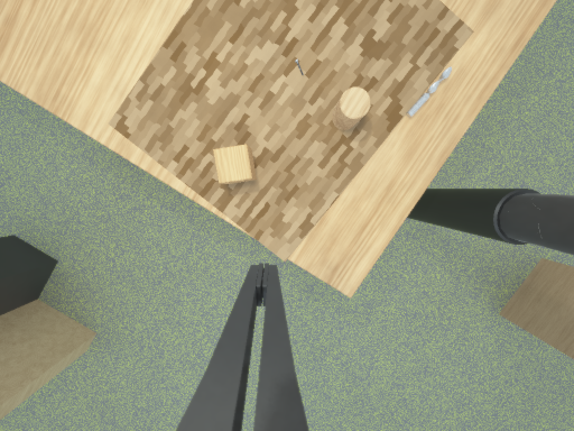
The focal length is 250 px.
Going straight from the block located at (234, 164) to the cylinder located at (351, 108) covers 18 centimeters.
The spot at (482, 375) and the spot at (81, 148) sit about 239 centimeters from each other.
The z-distance from the camera to the block located at (234, 164) is 36 centimeters.
